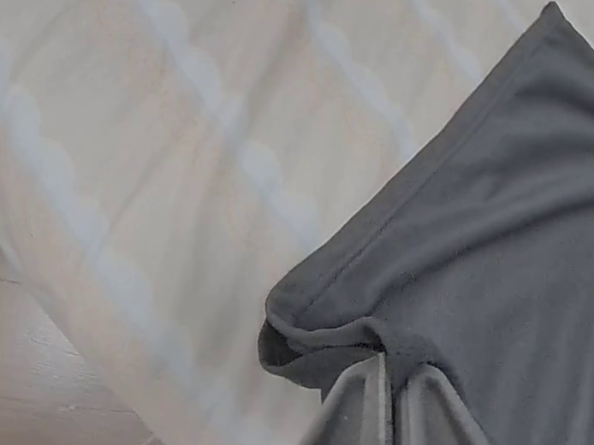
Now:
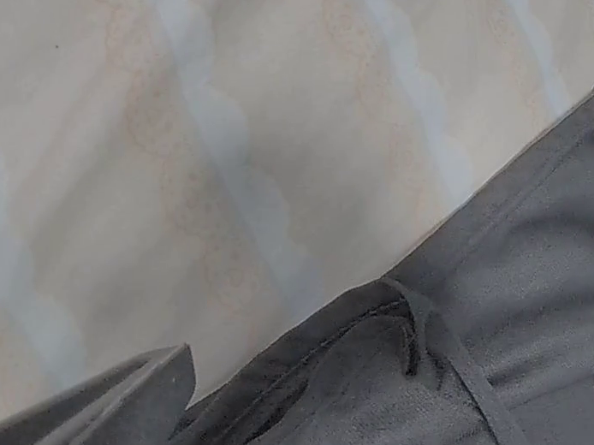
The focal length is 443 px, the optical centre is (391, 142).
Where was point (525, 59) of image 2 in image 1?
[490, 1]
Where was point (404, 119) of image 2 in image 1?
[431, 35]
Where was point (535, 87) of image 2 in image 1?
[501, 16]
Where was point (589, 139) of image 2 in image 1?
[546, 41]
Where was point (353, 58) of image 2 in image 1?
[394, 4]
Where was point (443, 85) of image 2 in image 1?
[447, 16]
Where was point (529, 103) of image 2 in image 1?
[501, 25]
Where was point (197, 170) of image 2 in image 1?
[329, 64]
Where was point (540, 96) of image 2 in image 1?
[506, 21]
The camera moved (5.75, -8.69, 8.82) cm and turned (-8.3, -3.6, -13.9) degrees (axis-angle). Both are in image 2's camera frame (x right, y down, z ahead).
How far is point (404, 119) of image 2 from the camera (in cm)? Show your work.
In image 1: (431, 35)
Lens distortion: small
With the camera's turn undone = (431, 35) rotated by (8.3, 3.6, 13.9) degrees = (496, -19)
Disparity in y = -19 - 119 = -138 px
Pixels from centre = -19 - 142 = -161 px
Depth = (focal length * move down - pixels from centre * move ahead) / disparity = (443 * (-8.69) - (-161) * 8.82) / (-138) = (-3849.67 - (-1420.02)) / (-138) = -2429.65 / (-138) = 17.6 cm
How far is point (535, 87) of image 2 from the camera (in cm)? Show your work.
In image 1: (501, 16)
Lens distortion: small
With the camera's turn undone = (501, 16) rotated by (8.3, 3.6, 13.9) degrees = (574, -23)
Disparity in y = -23 - 87 = -110 px
Pixels from centre = -23 - 142 = -165 px
Depth = (focal length * move down - pixels from centre * move ahead) / disparity = (443 * (-8.69) - (-165) * 8.82) / (-110) = (-3849.67 - (-1455.3)) / (-110) = -2394.37 / (-110) = 21.8 cm
